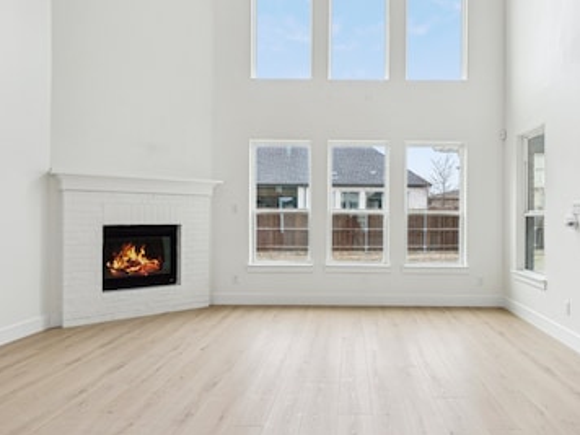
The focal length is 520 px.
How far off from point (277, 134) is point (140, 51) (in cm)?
196

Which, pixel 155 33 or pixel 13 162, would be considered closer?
pixel 13 162

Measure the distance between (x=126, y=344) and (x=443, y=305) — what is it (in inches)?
156

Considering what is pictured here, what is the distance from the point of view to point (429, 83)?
22.7 ft

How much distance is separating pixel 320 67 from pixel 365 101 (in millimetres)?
788

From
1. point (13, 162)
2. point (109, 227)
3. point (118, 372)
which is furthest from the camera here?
point (109, 227)

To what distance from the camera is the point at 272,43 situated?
7272 mm

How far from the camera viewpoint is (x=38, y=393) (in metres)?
3.74

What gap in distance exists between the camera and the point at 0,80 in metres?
5.09

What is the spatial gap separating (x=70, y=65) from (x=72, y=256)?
2.09 metres

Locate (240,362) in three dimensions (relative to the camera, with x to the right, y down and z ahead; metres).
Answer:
(-0.39, 1.20, 4.35)

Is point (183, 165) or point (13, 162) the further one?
point (183, 165)

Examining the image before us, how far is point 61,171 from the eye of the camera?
5847mm

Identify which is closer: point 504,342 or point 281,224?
point 504,342

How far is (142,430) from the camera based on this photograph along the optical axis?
9.86ft

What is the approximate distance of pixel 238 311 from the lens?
6682 mm

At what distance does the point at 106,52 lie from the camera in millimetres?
6291

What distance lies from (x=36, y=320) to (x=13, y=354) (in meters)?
0.91

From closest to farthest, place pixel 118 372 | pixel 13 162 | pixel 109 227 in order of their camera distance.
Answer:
pixel 118 372 < pixel 13 162 < pixel 109 227

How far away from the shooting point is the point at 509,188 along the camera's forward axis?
21.4 ft

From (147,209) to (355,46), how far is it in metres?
3.55

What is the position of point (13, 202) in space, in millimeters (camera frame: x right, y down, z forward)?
(-2612, -142, 5319)

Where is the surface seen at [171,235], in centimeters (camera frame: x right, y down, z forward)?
(-148, 23, 686)
